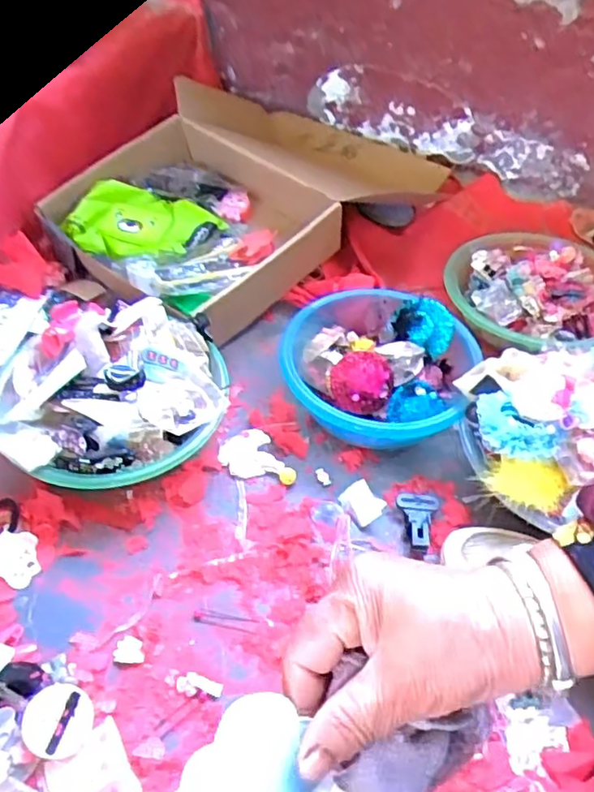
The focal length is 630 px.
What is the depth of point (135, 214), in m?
0.861
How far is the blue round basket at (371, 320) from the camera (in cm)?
73.0
